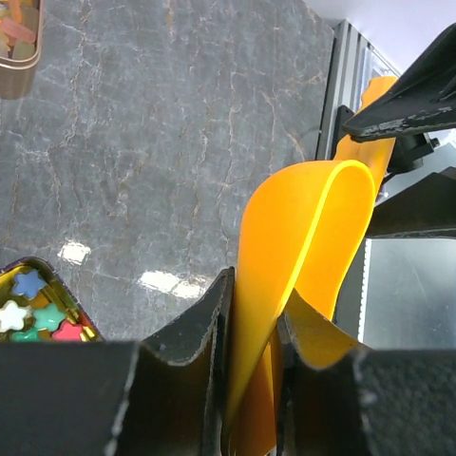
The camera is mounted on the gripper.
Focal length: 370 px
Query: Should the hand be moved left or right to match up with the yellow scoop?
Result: right
